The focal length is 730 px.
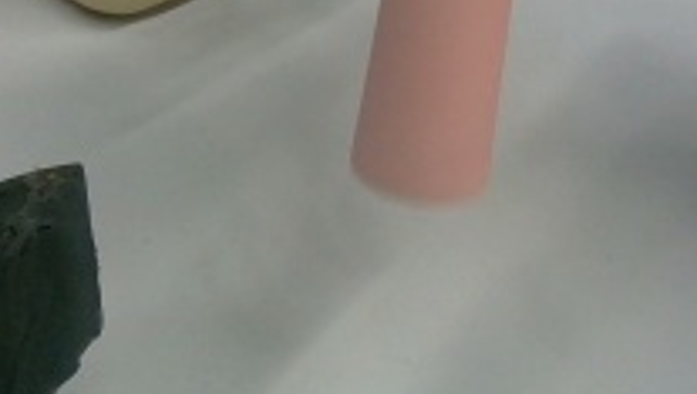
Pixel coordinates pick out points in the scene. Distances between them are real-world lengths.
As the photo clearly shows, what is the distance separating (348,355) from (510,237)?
7.6 cm

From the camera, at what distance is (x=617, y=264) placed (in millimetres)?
249

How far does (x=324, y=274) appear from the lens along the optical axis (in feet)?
0.749

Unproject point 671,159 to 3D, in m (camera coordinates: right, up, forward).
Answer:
(0.133, 0.015, 0.294)

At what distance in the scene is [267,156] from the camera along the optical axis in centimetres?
25.9

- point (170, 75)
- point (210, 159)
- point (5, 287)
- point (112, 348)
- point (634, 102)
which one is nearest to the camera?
point (5, 287)

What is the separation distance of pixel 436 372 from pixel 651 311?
3.18 inches

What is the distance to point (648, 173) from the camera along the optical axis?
11.24 inches

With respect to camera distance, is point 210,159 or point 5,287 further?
point 210,159

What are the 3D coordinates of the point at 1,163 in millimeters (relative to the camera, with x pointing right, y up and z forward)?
(-111, 11, 239)

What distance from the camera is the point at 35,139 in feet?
0.815

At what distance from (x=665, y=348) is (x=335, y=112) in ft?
0.468

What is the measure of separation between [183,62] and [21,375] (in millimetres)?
226

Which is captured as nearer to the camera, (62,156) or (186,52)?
(62,156)

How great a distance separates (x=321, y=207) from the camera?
24.7 cm

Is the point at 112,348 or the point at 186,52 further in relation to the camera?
the point at 186,52

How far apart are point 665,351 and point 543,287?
0.042m

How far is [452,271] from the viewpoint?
237 millimetres

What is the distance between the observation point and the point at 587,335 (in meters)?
0.227

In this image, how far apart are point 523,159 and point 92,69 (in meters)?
0.167

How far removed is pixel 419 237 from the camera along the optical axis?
0.801ft

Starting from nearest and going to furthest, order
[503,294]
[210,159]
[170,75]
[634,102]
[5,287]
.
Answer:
1. [5,287]
2. [503,294]
3. [210,159]
4. [170,75]
5. [634,102]

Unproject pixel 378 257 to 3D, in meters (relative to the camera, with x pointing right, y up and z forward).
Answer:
(0.010, -0.019, 0.236)
